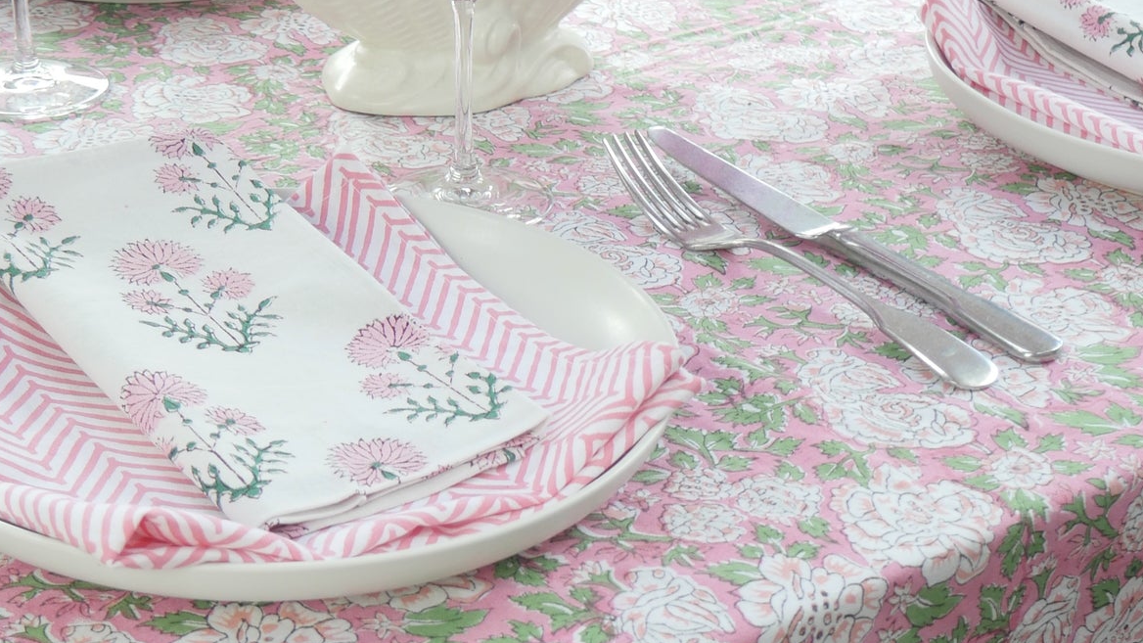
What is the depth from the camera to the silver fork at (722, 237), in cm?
92.3
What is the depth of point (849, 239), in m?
0.902
